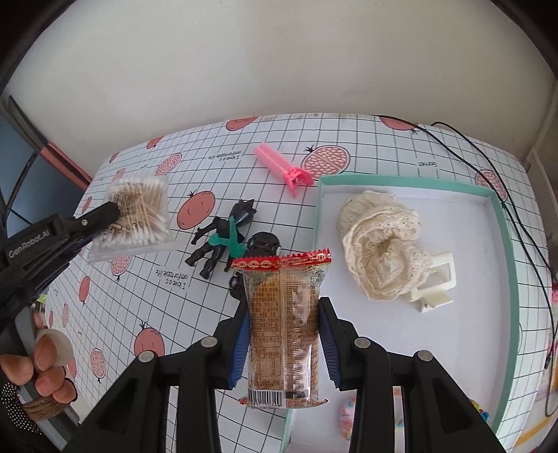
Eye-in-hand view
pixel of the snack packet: (284, 328)
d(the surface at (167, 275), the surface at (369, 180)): 0.29 m
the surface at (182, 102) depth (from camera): 0.43 m
